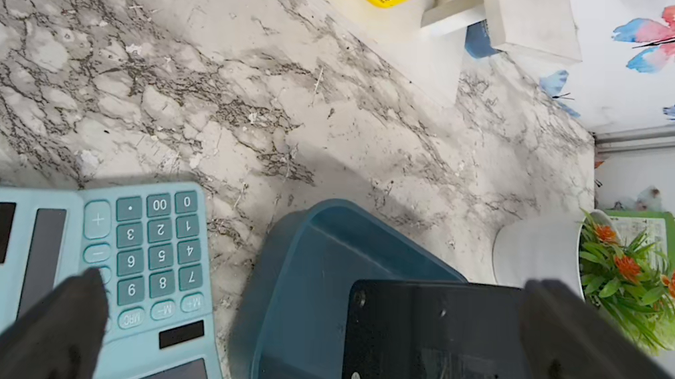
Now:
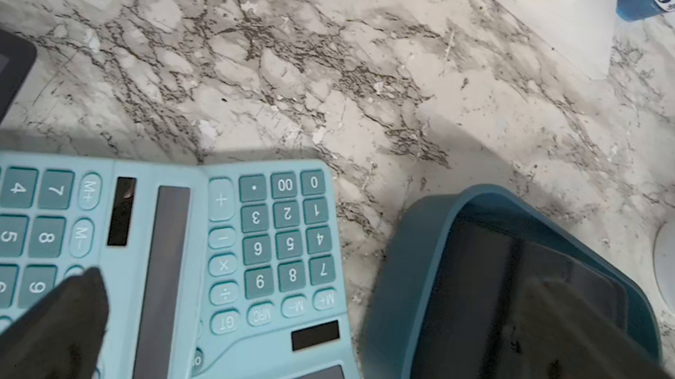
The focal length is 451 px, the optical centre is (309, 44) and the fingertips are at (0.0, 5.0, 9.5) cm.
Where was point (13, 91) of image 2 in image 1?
out of view
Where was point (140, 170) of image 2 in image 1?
[20, 196]
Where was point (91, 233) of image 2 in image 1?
out of view
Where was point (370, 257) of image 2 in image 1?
[239, 265]
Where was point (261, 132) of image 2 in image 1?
[141, 159]
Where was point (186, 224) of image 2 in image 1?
[61, 242]
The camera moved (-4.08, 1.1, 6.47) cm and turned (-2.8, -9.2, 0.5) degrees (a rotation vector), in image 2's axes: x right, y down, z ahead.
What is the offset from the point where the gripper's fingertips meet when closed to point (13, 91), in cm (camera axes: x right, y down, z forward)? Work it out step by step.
Same point in image 1: out of view, so can't triangulate
Depth ≈ 21.9 cm
Right of the camera = (x - centre x) · depth / focal length = (13 - 309) · 21.9 / 451 = -14.4 cm
Down from the camera = (y - centre y) · depth / focal length = (91 - 44) · 21.9 / 451 = 2.3 cm
From the fingertips = (right, down, depth) - fingertips = (-14.4, 2.3, 21.9) - (0.0, 5.0, 9.5) = (-14.4, -2.7, 12.4) cm
Between the fingers? no
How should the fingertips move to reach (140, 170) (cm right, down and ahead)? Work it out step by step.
Same point in image 1: (20, 196)
Lens distortion: small, but non-square pixels can throw off triangulation
Depth ≈ 25.2 cm
Right of the camera ≈ -9.5 cm
Down from the camera ≈ 6.6 cm
From the fingertips = (right, down, depth) - fingertips = (-9.5, 6.6, 25.2) - (0.0, 5.0, 9.5) = (-9.5, 1.6, 15.7) cm
Between the fingers? no
